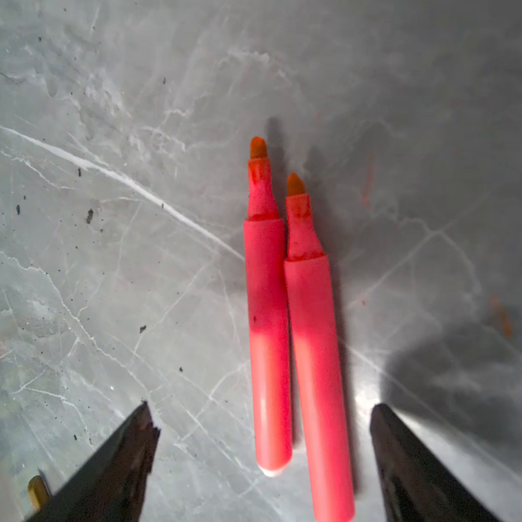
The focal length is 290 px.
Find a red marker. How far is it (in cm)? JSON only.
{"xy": [314, 343], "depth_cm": 9.7}
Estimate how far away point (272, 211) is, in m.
0.101
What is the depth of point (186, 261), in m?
0.140
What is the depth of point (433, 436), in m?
0.096
